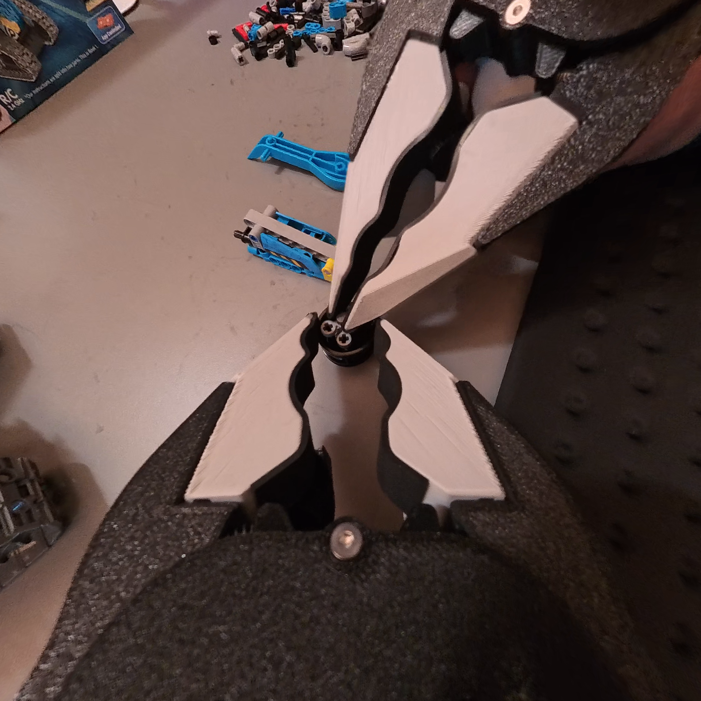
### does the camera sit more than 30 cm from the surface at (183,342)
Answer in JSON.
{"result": false}

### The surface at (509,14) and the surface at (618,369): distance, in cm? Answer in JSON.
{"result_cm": 13.8}

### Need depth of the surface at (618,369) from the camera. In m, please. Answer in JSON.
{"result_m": 0.132}

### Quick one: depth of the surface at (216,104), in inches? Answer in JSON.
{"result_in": 10.0}

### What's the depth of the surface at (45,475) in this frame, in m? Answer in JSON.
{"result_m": 0.157}

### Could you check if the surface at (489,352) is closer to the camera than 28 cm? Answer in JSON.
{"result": true}

